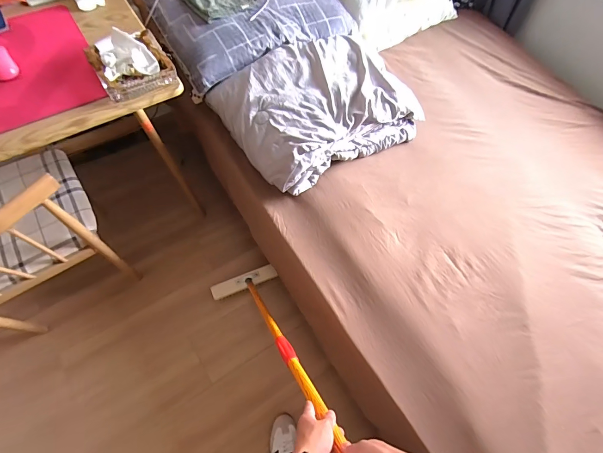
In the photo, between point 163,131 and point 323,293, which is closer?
point 323,293

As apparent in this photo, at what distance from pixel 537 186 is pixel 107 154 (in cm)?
158.7

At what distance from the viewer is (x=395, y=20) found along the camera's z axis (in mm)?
1254

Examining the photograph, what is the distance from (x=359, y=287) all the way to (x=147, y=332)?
89.4cm

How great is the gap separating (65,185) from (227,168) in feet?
1.620

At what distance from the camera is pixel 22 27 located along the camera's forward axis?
87.3cm

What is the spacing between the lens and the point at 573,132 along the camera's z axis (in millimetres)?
1196

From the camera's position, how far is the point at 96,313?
1.276 m

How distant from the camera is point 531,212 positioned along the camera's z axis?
1087 mm

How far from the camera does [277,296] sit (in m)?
1.287

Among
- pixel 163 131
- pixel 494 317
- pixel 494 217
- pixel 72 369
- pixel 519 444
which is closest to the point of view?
pixel 519 444

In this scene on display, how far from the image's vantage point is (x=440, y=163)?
3.659ft

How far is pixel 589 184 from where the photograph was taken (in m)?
1.149

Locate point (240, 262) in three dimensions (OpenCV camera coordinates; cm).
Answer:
(-25.9, 15.5, 140.4)

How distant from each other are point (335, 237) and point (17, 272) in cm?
87.2

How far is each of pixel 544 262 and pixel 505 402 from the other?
442mm

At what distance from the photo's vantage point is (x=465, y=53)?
4.382ft

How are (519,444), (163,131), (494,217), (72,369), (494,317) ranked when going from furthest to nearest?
(163,131)
(72,369)
(494,217)
(494,317)
(519,444)

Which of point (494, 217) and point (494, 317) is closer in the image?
point (494, 317)

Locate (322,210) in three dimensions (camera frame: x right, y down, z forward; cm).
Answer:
(6.5, -4.8, 101.5)

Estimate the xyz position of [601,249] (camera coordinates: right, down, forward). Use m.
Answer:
(0.946, 0.074, 1.039)

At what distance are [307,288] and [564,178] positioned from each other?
0.978m

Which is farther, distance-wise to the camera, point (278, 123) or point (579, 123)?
point (579, 123)
